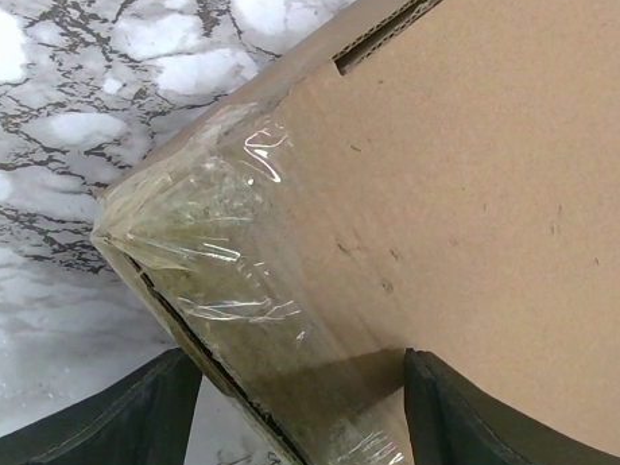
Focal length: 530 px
The distance from the fingertips to the box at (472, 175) is 7.0 cm.
